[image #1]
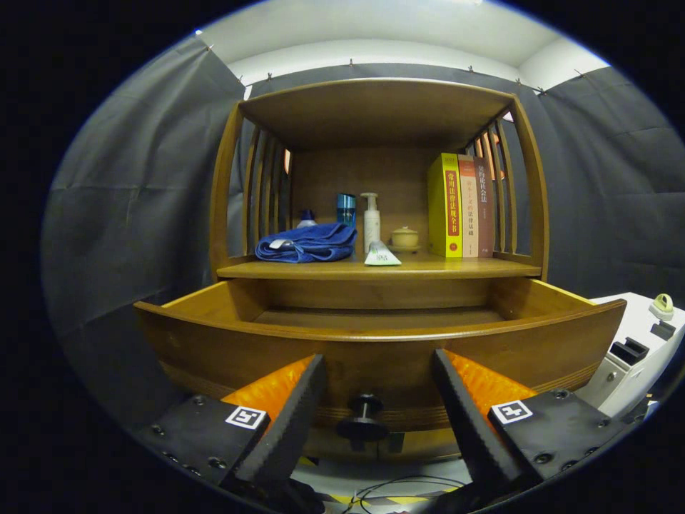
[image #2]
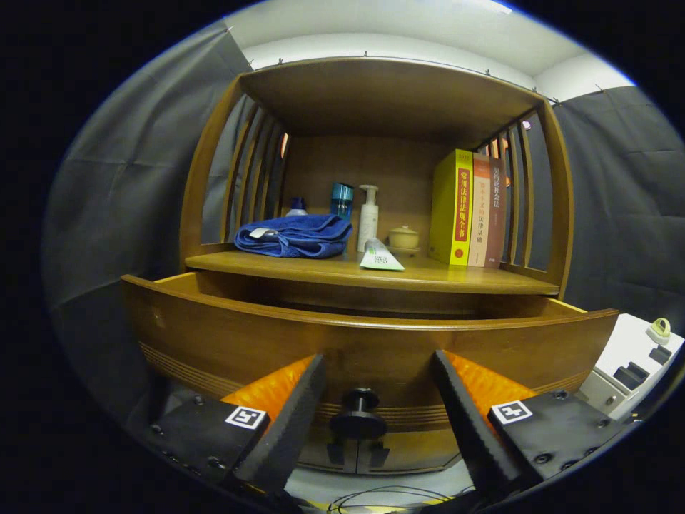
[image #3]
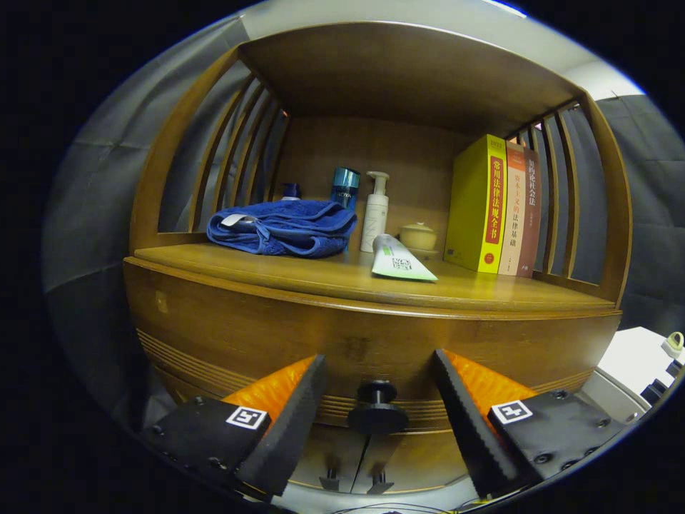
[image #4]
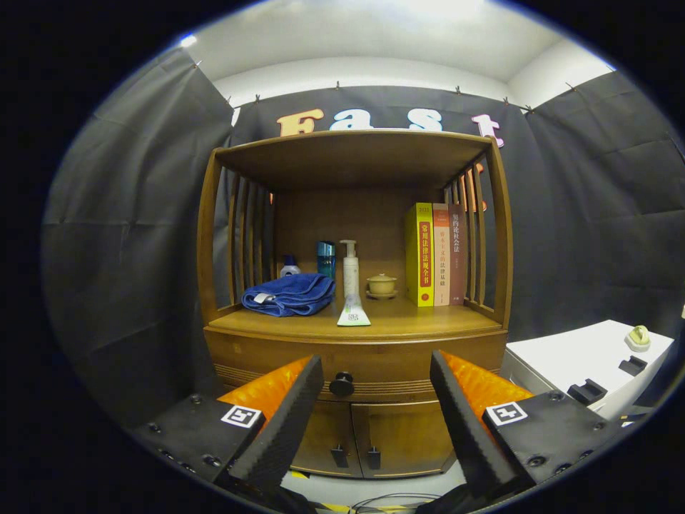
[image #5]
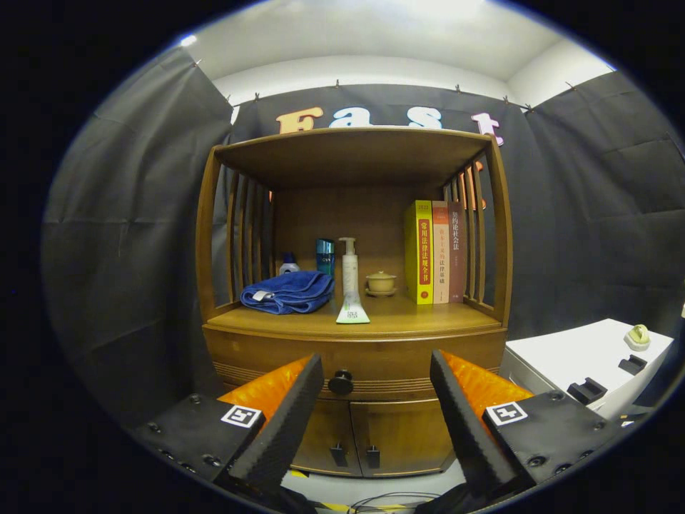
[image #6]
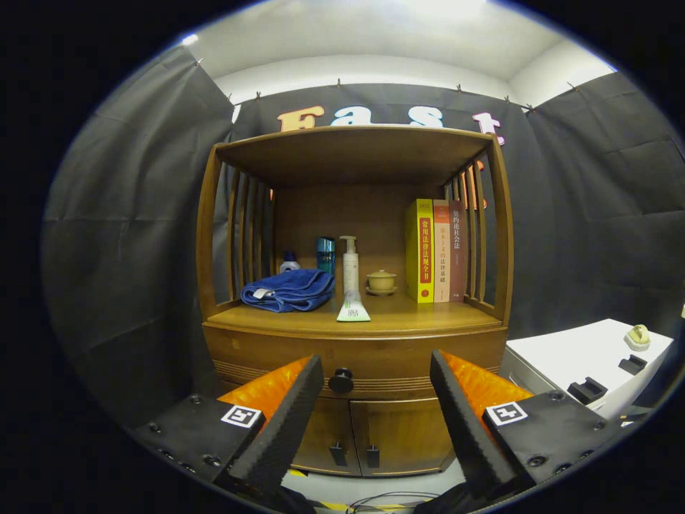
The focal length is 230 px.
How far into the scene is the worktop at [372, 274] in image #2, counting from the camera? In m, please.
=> 0.263 m
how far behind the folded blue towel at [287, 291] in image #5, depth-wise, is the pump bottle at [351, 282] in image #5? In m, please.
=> 0.174 m
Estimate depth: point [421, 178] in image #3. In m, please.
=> 0.465 m
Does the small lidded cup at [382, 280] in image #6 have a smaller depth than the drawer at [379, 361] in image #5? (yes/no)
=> No
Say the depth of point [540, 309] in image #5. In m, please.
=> 0.867 m
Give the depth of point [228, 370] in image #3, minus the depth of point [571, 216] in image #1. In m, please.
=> -0.444 m
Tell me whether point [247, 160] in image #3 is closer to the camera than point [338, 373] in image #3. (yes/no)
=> No
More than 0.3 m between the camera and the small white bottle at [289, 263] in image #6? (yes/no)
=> Yes
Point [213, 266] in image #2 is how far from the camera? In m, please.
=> 0.268 m
